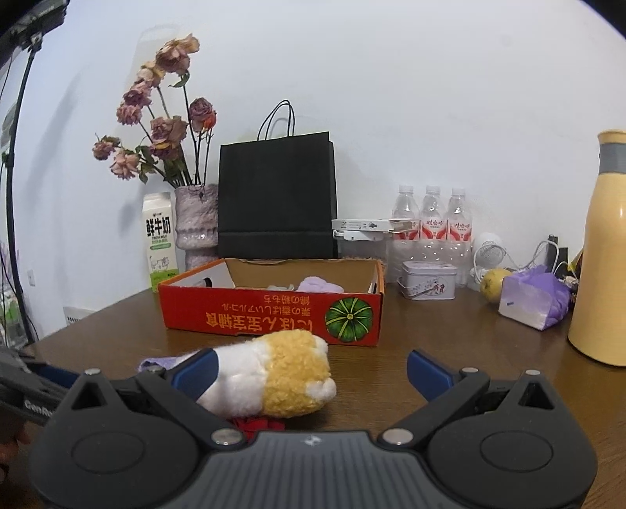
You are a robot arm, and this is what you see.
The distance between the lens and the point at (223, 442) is 5.3 centimeters.
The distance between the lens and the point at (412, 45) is 51.6 centimeters.
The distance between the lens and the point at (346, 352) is 34.8 centimeters.
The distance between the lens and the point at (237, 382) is 16.6 centimeters.
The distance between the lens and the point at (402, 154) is 60.3 centimeters.
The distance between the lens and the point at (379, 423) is 22.0 centimeters.
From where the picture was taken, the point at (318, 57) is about 57.2 centimeters away.
